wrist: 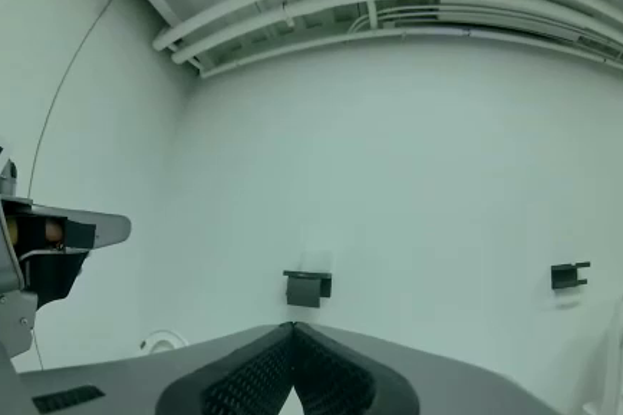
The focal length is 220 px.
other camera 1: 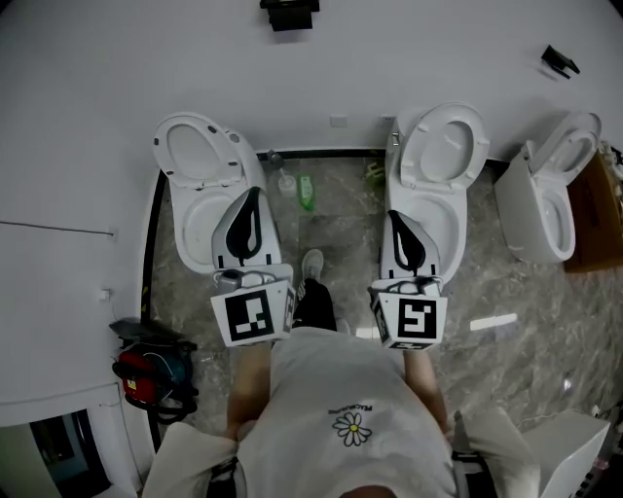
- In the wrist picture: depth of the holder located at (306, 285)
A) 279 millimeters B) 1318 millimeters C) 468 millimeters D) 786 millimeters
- D)
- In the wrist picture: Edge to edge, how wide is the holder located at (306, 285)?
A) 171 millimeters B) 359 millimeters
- A)
